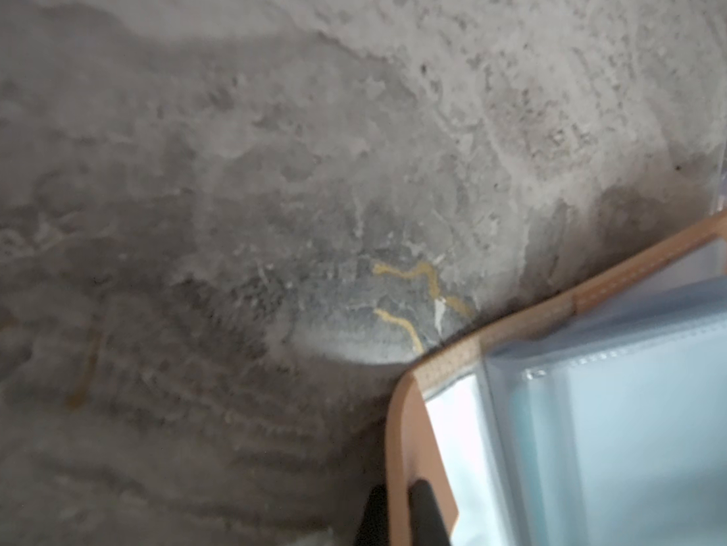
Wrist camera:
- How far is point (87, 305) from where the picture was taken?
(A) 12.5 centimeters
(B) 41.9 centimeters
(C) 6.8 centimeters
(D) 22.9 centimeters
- C
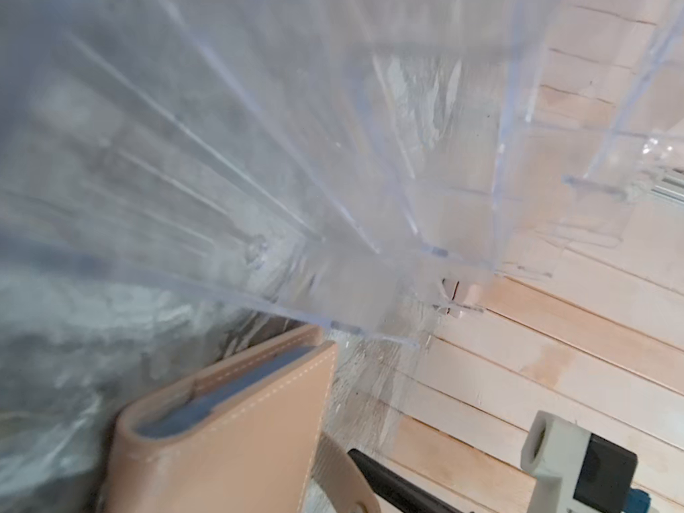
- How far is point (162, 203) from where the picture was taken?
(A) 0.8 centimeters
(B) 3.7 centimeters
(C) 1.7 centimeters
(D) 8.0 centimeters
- D
